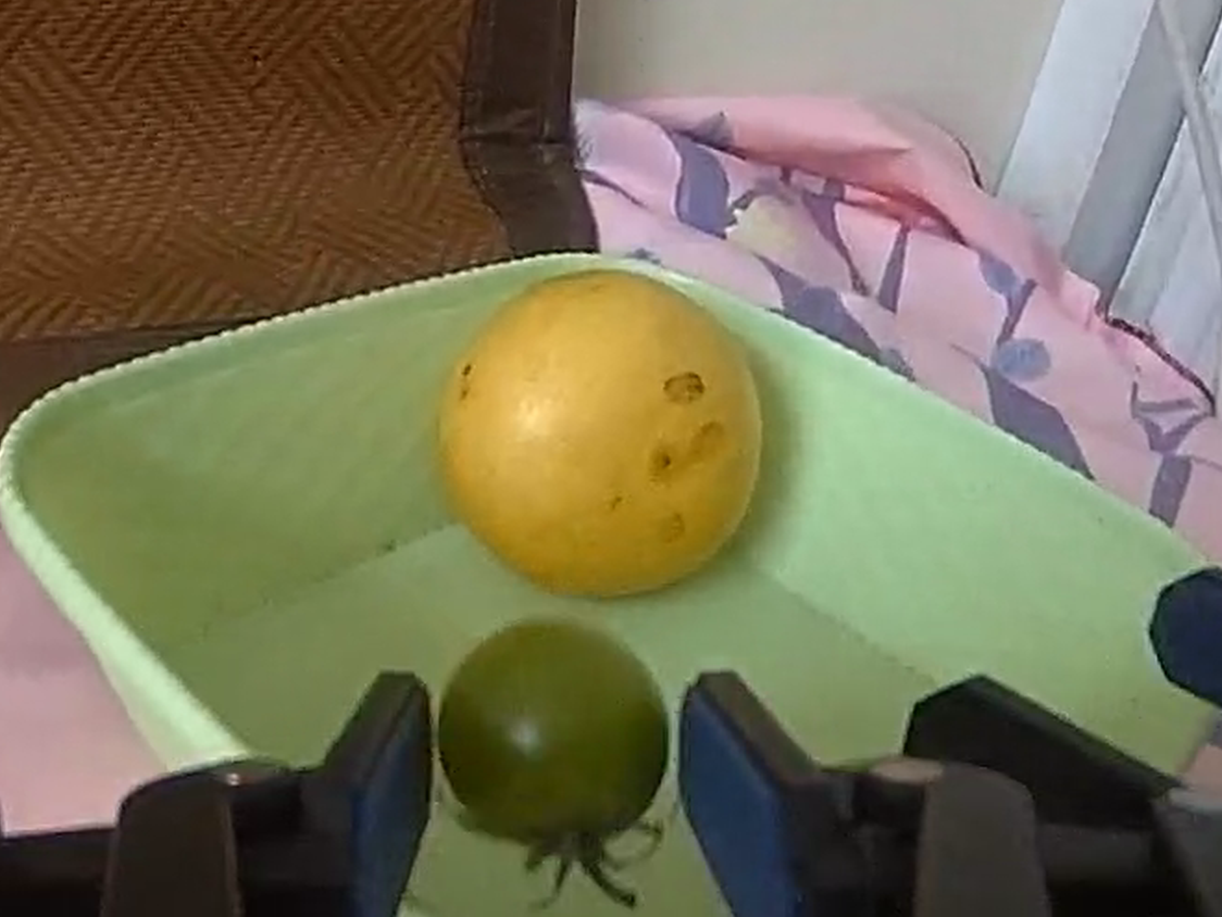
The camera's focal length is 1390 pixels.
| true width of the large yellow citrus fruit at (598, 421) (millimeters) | 64 |
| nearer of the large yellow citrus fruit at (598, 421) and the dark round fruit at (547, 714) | dark round fruit |
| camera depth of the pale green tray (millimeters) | 254 |
